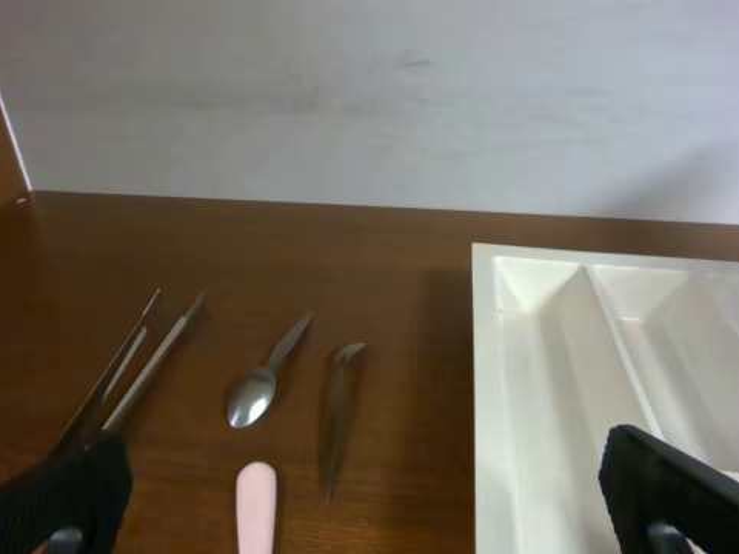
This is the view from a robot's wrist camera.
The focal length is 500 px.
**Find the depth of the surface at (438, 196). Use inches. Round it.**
24 in.

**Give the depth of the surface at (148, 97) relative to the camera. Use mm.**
587 mm.

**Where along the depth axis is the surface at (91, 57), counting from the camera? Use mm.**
572 mm.

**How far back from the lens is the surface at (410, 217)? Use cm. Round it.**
59 cm.

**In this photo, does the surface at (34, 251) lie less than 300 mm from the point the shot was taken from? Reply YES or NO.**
NO.

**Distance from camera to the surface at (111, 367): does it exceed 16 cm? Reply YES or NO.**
YES.

